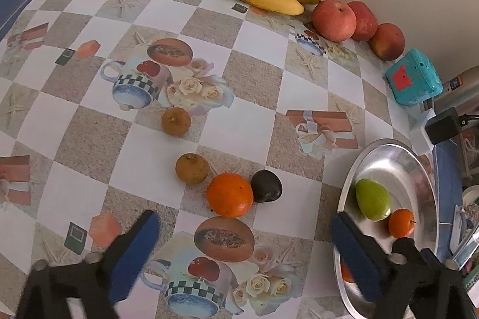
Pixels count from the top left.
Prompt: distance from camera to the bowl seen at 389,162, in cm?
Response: Around 25.2 centimetres.

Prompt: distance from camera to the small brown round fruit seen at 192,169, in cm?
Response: Around 16.7 centimetres.

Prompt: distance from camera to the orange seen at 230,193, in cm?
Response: Around 16.3 centimetres.

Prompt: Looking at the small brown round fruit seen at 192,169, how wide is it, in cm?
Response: The small brown round fruit seen at 192,169: about 2.7 centimetres.

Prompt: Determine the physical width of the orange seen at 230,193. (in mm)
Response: My estimate is 36 millimetres.

